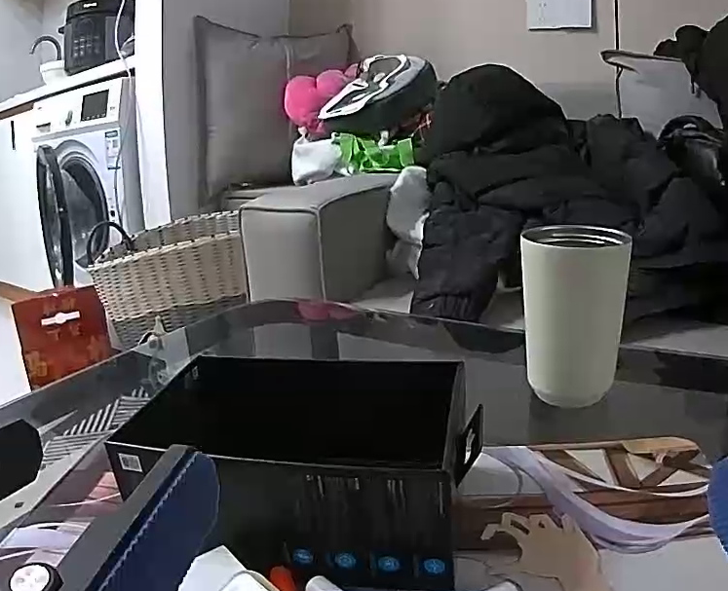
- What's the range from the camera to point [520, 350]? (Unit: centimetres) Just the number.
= 56.4
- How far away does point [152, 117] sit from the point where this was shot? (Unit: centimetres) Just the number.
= 149.6
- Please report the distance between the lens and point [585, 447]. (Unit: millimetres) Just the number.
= 376
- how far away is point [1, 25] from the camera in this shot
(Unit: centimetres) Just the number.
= 255.8
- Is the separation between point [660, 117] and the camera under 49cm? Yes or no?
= No.
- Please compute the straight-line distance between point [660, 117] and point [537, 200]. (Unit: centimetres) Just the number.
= 30.4
